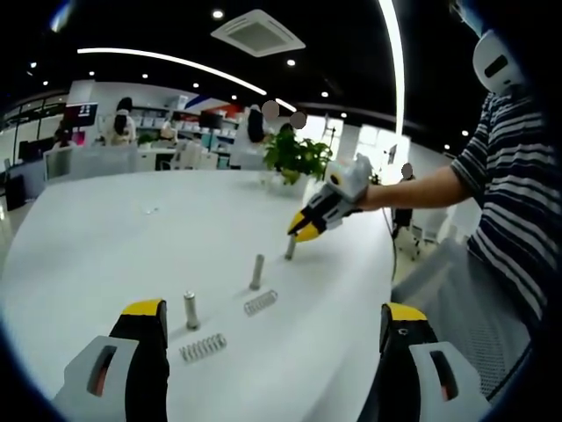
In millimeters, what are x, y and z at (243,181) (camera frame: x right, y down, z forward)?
(-201, -215, 1070)

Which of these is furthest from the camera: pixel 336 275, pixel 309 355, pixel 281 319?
pixel 336 275

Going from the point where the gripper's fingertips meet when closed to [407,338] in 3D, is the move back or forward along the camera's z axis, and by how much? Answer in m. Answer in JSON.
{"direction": "back", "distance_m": 0.058}

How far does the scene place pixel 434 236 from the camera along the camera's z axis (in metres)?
2.500

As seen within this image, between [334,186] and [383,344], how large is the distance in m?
0.300

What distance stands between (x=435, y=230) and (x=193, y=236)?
3.694 metres

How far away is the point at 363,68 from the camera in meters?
2.303

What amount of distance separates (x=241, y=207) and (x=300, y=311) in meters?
0.446

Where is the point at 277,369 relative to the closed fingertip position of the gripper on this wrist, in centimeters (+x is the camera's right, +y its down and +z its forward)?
(-0.4, 10.2, 3.4)

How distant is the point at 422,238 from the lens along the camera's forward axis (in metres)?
2.510

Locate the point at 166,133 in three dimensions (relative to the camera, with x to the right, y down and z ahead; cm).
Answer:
(-240.1, -182.8, 319.0)

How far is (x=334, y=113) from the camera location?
15.134ft

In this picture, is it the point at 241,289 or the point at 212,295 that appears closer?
the point at 212,295

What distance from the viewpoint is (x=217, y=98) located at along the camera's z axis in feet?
15.180

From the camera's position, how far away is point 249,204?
2.194ft

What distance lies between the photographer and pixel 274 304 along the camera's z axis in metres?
0.247

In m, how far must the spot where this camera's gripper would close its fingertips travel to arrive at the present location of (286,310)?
0.144

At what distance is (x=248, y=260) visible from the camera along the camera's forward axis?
0.340 meters

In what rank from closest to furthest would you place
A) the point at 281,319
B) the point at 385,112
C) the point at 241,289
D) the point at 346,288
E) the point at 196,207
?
1. the point at 281,319
2. the point at 241,289
3. the point at 346,288
4. the point at 196,207
5. the point at 385,112

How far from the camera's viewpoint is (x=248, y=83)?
3.978 meters

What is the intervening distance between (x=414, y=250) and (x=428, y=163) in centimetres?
237.9

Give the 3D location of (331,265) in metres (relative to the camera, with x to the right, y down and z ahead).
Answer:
(0.115, 0.101, 0.381)

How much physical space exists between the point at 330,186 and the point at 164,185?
2.265ft

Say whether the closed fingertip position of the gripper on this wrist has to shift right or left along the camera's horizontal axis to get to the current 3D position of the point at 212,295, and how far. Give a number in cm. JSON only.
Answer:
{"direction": "left", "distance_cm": 9.6}

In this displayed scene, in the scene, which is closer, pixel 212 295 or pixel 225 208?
pixel 212 295

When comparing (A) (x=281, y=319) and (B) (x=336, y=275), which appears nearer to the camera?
(A) (x=281, y=319)

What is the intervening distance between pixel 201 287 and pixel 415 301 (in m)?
0.390
